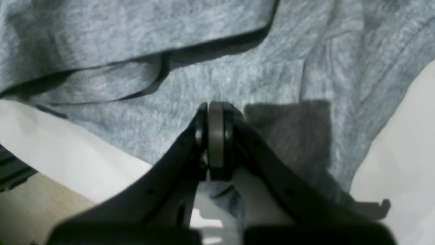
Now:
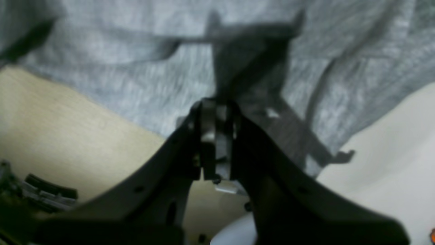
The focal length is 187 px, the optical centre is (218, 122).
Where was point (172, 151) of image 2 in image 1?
on the gripper
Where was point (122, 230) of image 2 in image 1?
on the gripper
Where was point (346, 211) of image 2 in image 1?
on the gripper
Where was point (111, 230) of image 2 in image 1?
on the gripper
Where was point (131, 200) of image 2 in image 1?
on the gripper
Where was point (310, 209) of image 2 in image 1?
on the gripper
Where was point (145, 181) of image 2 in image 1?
on the gripper
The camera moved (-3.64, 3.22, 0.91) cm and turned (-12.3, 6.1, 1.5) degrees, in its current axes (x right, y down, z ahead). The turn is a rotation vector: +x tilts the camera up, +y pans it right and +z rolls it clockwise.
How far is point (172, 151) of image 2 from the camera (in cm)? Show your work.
Same point in image 1: it moves with the camera, so can't triangulate
Depth: about 7.7 cm
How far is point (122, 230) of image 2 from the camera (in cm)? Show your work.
Same point in image 1: it moves with the camera, so can't triangulate
Depth: about 3.7 cm
